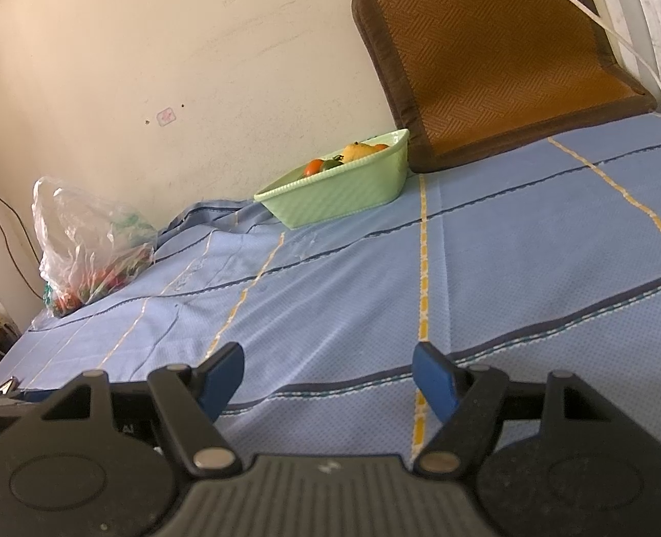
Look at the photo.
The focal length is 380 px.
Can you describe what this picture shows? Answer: A dark gripper with two blue-tipped fingers faces a blue cloth-covered surface holding a green basket of colorful produce, a filled clear plastic bag and a brown woven mat or cushion against a pale wall.
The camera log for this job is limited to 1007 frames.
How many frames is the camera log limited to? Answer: The camera log is limited to 1007 frames.
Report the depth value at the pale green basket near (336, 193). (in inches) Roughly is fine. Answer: About 15 in.
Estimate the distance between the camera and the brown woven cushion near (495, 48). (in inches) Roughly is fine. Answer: The brown woven cushion near (495, 48) sits about 17 in away.
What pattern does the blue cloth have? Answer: It has yellow and dark lines crossing it in a large check pattern.
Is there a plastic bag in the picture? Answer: Yes, there is a clear plastic bag on the left.
